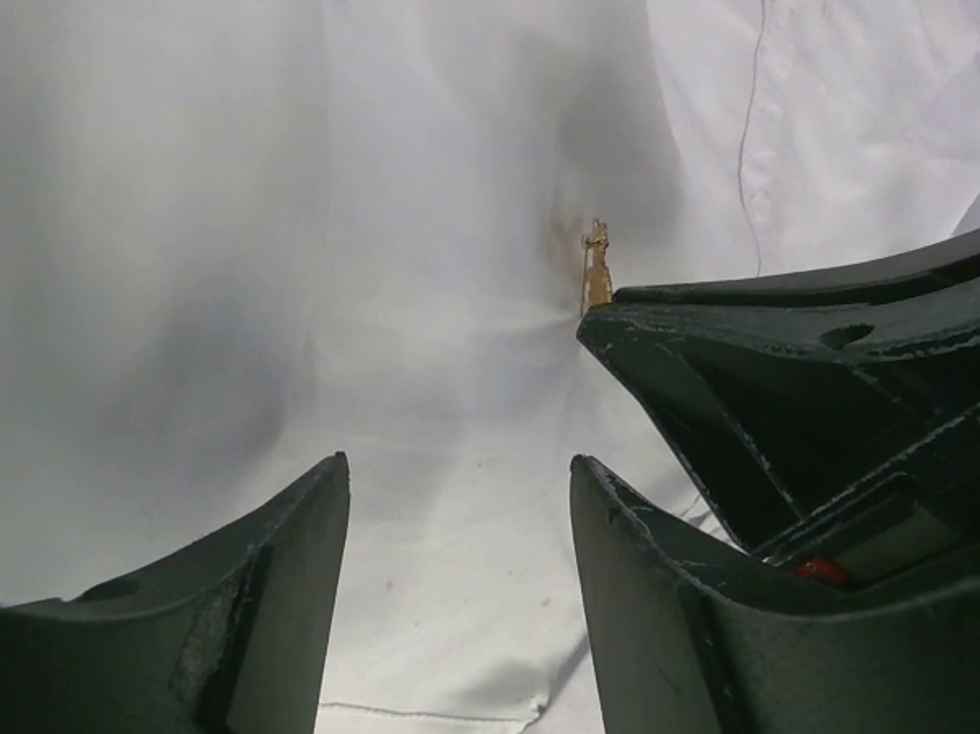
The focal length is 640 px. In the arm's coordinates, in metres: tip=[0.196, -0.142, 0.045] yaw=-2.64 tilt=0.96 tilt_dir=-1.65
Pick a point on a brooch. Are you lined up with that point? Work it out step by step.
Brooch: pixel (596, 269)
Spot straight below the gripper: (389, 447)
Offset right in the image ≈ 0.072 m
Offset up in the image ≈ 0.050 m
Image right, in the arm's axes = (cos(yaw), sin(yaw)) = (cos(-2.64), sin(-2.64)) = (-0.877, -0.481)
Image up, in the arm's axes = (-sin(yaw), cos(yaw)) = (0.481, -0.877)
Move = offset right * image right + offset up * image up = 0.072 * (-0.877, -0.481) + 0.050 * (0.481, -0.877) = (-0.039, -0.078) m
New position = tip + move = (0.196, -0.142) + (-0.039, -0.078) = (0.157, -0.220) m
Distance to move = sqrt((-0.039)^2 + (-0.078)^2) = 0.087 m
Lined up (within 0.02 m)? 0.087 >= 0.02, so no
